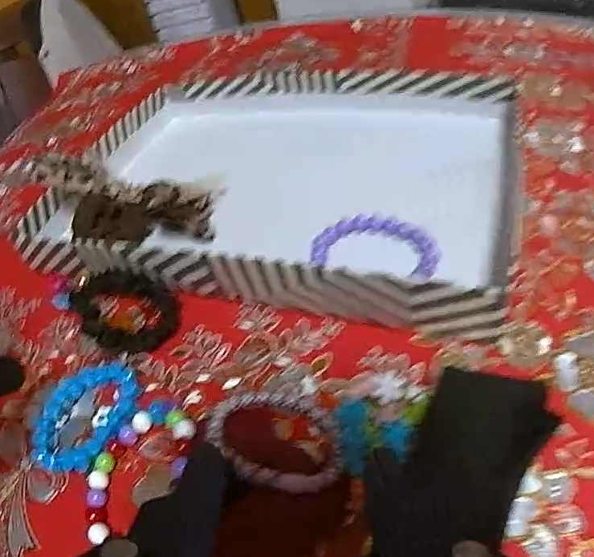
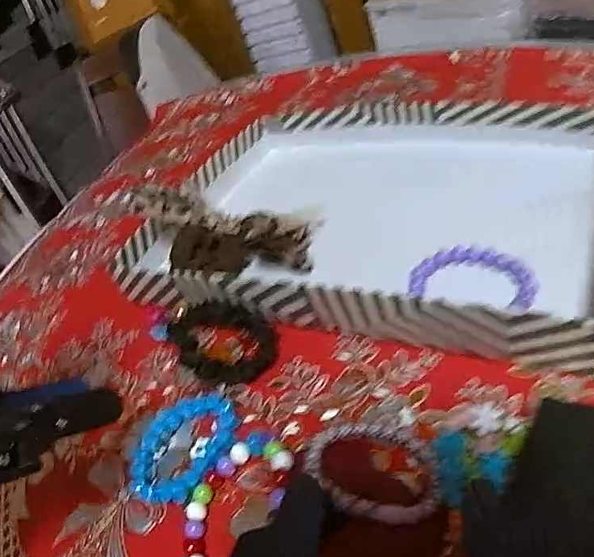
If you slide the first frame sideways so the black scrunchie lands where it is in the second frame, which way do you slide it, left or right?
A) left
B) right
B

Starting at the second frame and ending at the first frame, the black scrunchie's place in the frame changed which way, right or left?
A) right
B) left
B

